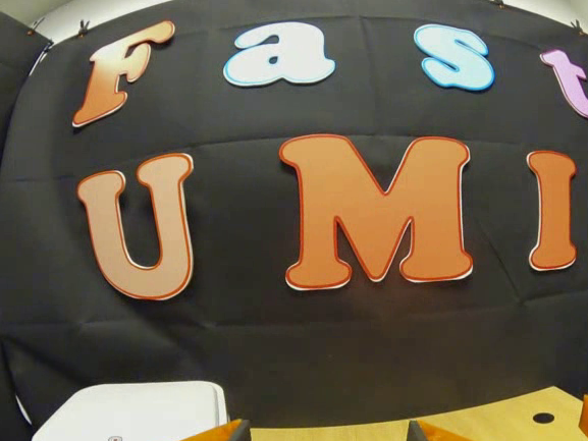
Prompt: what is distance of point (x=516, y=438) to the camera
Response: About 17.2 inches.

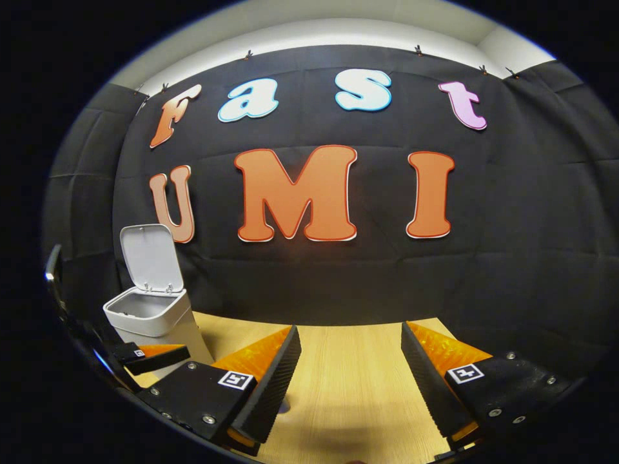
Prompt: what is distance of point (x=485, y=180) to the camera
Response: About 19.4 inches.

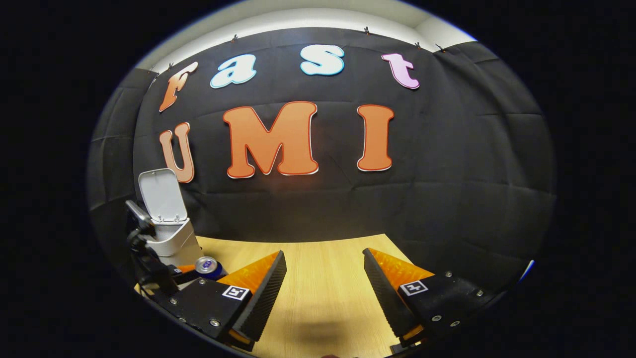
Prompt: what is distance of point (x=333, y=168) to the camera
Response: About 23.2 inches.

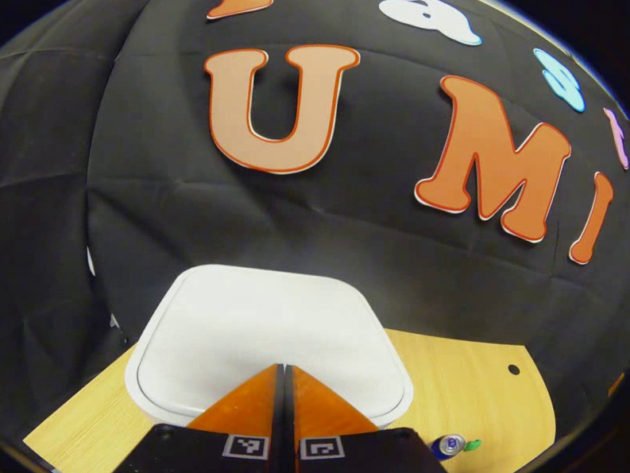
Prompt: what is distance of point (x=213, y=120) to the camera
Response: About 19.2 inches.

